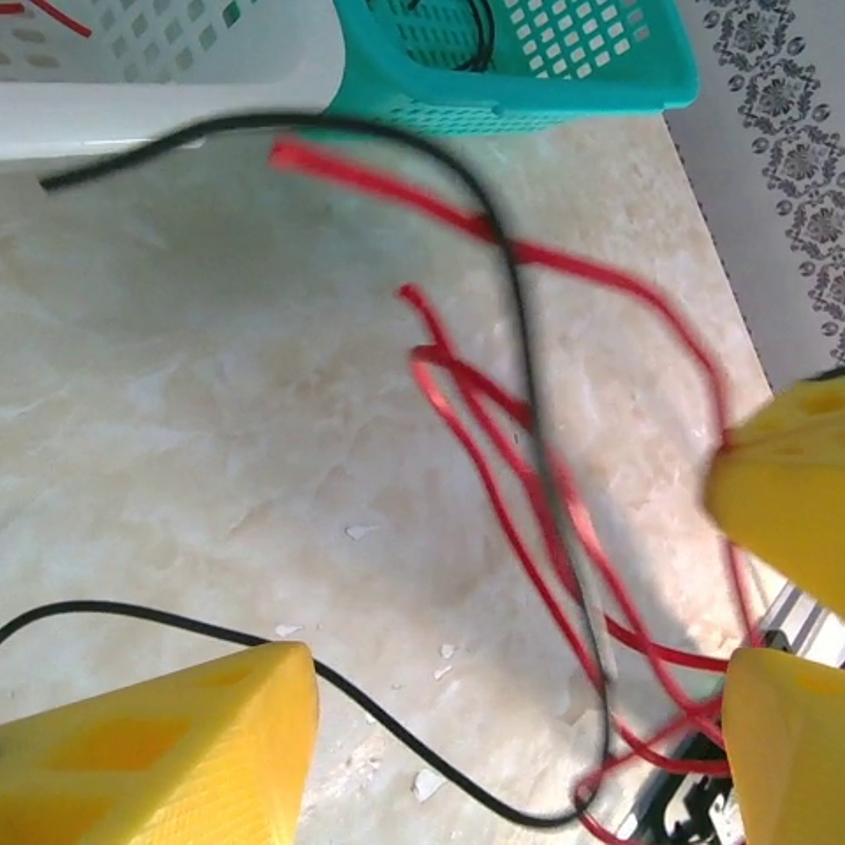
For the part of the white basket near (51, 92) to be kept by the crop, which half of the frame should be trimmed off, left or right? -> right
Which thirds line could the teal basket near (571, 60) reach without crossing the centre of the frame: right or left? -> right
